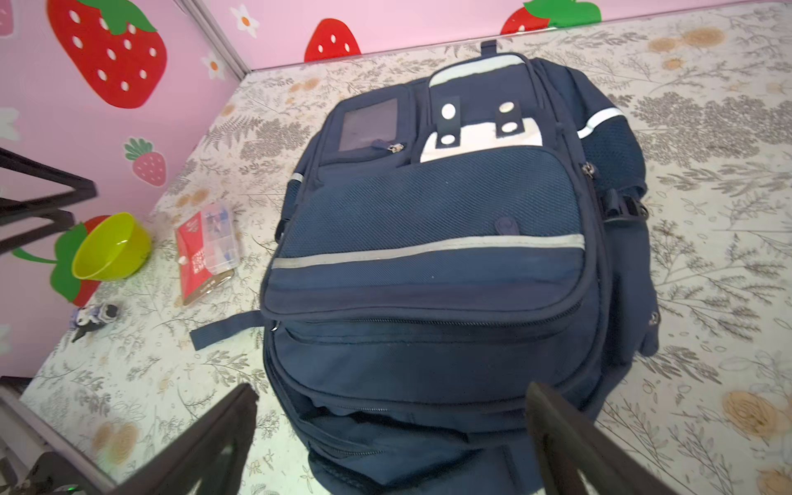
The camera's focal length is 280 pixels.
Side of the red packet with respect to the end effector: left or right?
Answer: left
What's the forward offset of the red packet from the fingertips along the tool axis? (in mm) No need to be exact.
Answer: 279
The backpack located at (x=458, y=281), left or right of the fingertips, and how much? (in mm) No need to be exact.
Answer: right: 43
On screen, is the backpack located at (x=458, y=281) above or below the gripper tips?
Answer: Above
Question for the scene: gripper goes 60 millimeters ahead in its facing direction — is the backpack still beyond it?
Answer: Yes
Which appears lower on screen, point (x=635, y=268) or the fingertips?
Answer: The fingertips
